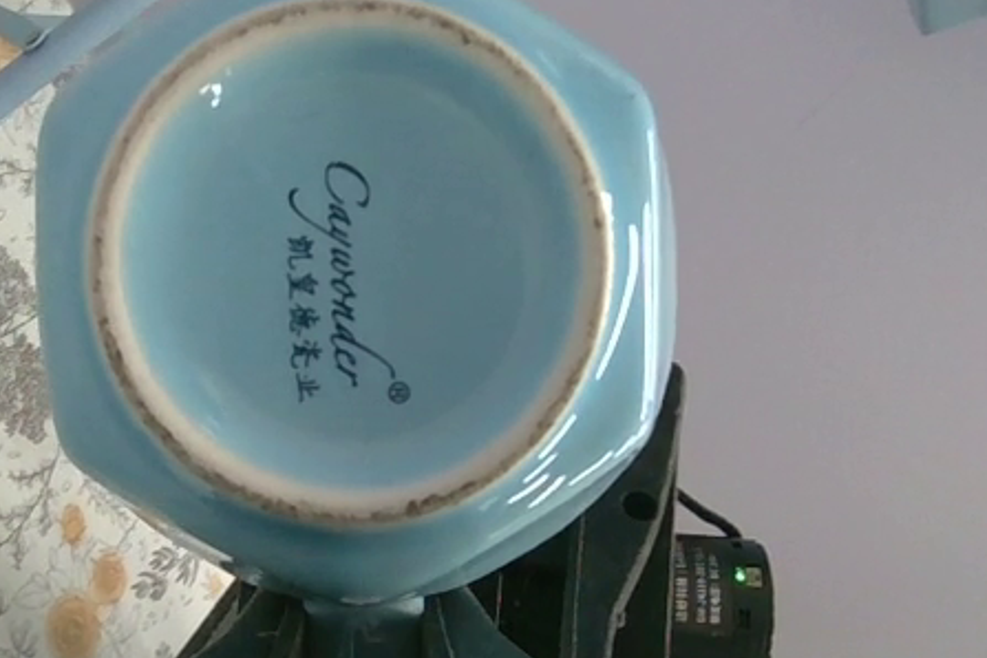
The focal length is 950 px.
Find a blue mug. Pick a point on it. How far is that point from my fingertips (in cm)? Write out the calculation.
Where the fingertips would meet: pixel (370, 565), depth ≈ 14.9 cm
Blue mug: pixel (356, 204), depth ≈ 8.6 cm
Forward = object depth − fingertip depth = 8.6 − 14.9 = -6.3 cm
Right of the fingertips ≈ 0.0 cm
Down from the fingertips ≈ -4.0 cm
Straight-line distance = √(forward² + right² + down²) = √((-6.3)² + 0.0² + (-4.0)²) = 7.5 cm
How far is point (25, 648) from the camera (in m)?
0.463
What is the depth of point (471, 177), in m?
0.084
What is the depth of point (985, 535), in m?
0.653
